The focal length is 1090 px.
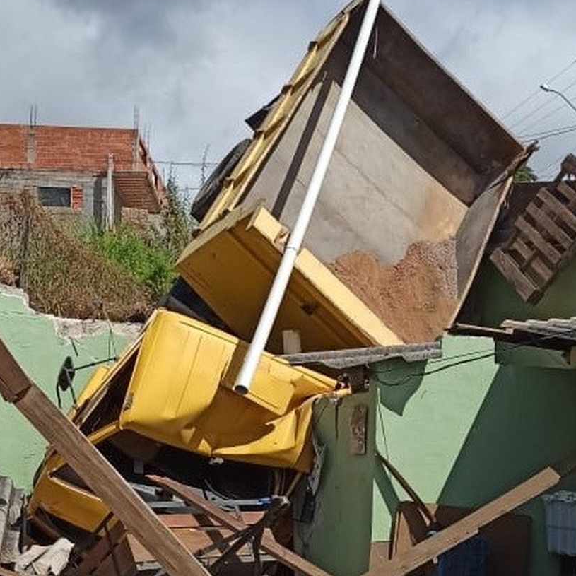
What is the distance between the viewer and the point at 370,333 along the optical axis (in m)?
9.99

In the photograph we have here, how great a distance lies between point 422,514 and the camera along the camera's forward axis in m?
8.25

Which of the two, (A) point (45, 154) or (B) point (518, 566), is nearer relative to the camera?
(B) point (518, 566)

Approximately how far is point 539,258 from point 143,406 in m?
3.99

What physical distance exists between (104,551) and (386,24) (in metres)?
5.74

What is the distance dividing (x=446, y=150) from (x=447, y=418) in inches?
148

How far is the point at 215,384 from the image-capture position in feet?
30.1

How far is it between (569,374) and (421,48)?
3.94m

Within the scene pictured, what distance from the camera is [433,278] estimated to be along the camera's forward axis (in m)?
10.8

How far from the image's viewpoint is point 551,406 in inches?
338

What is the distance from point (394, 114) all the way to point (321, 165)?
146 cm

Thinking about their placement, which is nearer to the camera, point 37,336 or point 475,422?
point 475,422

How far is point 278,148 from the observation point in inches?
419

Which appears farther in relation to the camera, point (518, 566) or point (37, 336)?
point (37, 336)

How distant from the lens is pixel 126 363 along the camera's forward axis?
9.73 metres

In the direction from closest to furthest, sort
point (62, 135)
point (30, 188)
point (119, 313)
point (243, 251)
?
point (243, 251) < point (119, 313) < point (30, 188) < point (62, 135)

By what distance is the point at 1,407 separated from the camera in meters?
11.6

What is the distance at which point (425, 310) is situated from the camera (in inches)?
420

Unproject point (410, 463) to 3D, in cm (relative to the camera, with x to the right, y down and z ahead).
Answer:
(94, 134, 833)

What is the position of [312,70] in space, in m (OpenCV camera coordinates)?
(0.24, -2.12, 10.59)

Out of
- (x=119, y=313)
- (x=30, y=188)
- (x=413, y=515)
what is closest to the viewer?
(x=413, y=515)

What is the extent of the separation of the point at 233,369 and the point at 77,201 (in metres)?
16.9

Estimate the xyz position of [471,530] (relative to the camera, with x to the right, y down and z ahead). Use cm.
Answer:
(117, 154, 694)
